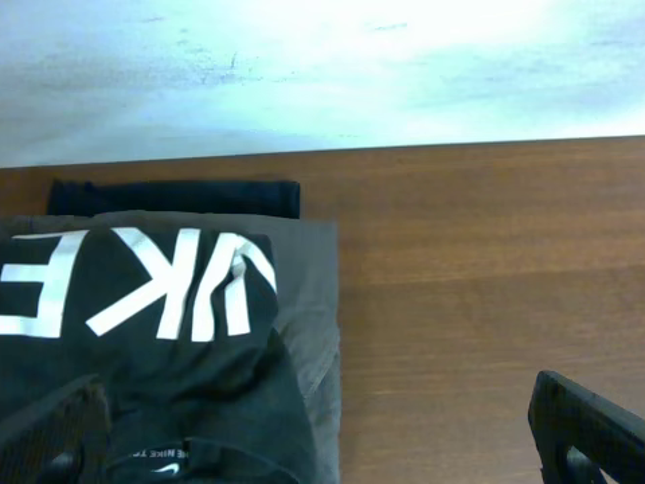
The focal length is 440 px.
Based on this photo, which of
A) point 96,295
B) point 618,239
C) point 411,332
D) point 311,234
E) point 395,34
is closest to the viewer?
point 96,295

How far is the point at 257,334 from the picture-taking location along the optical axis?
0.973ft

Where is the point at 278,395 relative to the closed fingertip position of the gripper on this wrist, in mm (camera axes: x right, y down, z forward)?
(-29, 70, 199)

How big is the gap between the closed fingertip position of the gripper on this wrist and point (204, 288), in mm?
214

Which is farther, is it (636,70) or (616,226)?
(616,226)

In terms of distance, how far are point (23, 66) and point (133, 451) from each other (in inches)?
11.18

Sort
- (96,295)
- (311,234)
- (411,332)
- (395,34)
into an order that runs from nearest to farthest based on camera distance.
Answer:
(96,295) → (395,34) → (311,234) → (411,332)

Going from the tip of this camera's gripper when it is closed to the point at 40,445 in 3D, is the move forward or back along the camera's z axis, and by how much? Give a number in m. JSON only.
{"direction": "back", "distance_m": 0.022}

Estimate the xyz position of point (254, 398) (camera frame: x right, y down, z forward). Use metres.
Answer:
(-0.045, 0.105, 0.291)

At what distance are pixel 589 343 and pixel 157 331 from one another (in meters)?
0.389

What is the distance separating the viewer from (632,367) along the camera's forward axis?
16.17 inches

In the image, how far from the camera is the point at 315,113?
1.329ft

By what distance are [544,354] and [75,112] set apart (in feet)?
1.566

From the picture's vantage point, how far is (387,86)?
0.375m

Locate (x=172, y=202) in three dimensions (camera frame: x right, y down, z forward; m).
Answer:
(-0.147, -0.039, 0.428)

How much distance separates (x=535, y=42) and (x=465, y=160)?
0.490 ft

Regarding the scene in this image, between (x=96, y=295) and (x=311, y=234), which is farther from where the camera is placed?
(x=311, y=234)

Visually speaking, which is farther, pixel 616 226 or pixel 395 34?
pixel 616 226

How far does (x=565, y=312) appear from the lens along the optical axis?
0.424 metres

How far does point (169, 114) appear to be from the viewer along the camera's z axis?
0.387m

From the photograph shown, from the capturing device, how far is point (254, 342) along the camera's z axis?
0.973 ft

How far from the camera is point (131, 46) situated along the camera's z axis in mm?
309

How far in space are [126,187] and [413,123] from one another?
294 mm

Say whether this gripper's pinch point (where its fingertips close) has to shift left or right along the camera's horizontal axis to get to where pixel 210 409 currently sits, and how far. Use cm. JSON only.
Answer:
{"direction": "left", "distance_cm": 7.3}

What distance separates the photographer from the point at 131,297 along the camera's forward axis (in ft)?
0.928

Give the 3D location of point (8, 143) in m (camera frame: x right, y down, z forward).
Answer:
(-0.295, -0.093, 0.407)
